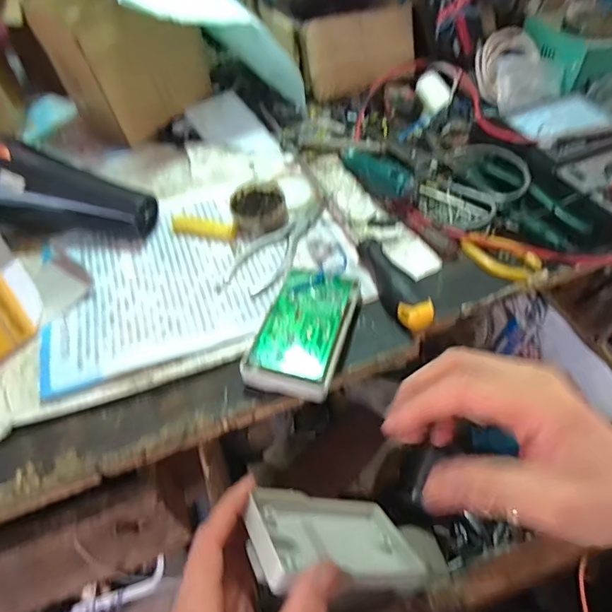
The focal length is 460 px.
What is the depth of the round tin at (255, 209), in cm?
46.0
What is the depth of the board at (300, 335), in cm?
35.6
